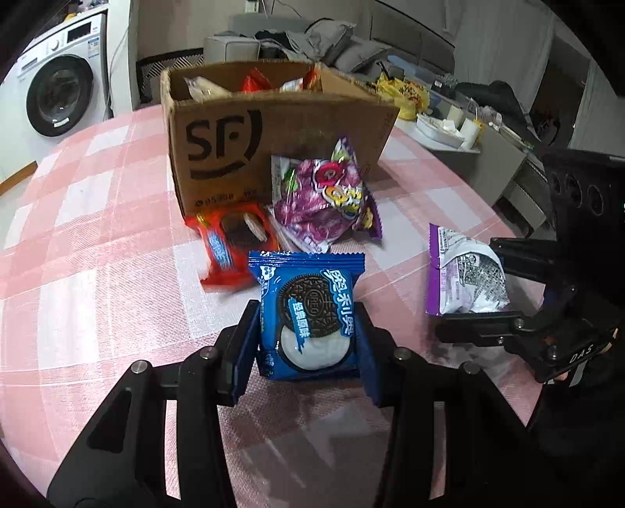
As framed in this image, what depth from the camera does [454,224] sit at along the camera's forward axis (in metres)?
0.305

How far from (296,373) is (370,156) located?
256 millimetres

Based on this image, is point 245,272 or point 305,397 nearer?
point 305,397

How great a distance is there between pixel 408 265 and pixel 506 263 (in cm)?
10.3

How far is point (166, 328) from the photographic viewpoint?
0.149 metres

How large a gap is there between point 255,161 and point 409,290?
7.27 inches

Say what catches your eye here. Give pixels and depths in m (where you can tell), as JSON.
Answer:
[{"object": "blue Oreo packet", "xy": [308, 312], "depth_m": 0.109}, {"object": "purple candy bag", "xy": [324, 203], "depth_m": 0.206}, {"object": "washing machine", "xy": [58, 93]}, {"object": "low grey side table", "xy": [496, 159], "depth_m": 1.116}, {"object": "red Oreo packet", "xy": [230, 245], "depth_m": 0.172}, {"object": "open SF cardboard box", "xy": [273, 136], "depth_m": 0.190}]

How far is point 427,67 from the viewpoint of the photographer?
9.385ft

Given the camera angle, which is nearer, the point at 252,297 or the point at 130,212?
the point at 252,297

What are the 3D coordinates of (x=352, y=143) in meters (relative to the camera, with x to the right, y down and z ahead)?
(0.048, -0.108, 0.244)

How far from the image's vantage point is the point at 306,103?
0.179 m

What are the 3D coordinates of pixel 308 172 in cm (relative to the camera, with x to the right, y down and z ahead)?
(0.1, -6.4, 21.0)

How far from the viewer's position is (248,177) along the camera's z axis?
211 mm

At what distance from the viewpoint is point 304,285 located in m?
0.117

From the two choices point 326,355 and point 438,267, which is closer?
point 326,355

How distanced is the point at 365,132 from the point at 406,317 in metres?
0.193

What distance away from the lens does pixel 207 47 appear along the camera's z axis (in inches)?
52.82

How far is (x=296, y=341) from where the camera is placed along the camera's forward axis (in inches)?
4.03
